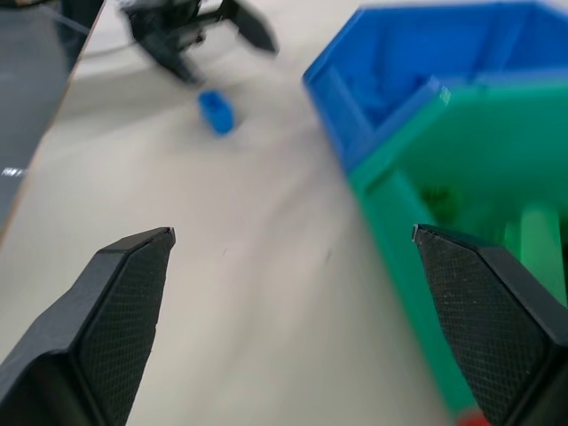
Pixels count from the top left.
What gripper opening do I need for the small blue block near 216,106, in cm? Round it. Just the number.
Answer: 2
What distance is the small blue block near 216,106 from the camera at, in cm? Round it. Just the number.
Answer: 27
